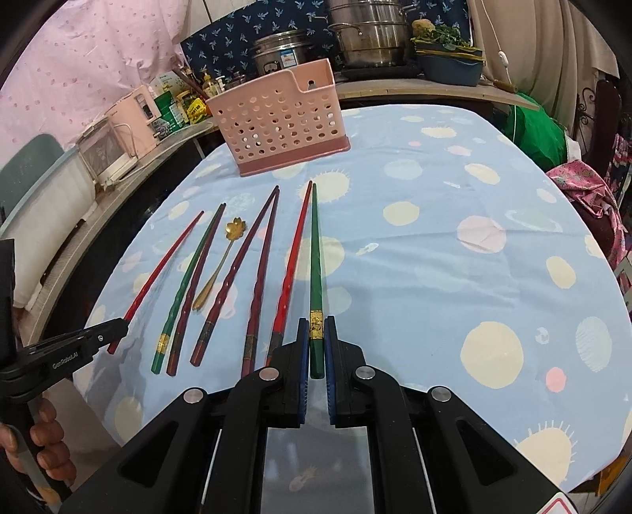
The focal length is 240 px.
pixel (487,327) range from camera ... 13.1 cm
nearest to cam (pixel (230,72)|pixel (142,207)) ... pixel (142,207)
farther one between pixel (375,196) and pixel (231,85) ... pixel (231,85)
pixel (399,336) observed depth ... 14.7 cm
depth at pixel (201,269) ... 24.1 cm
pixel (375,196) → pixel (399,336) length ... 15.3 cm
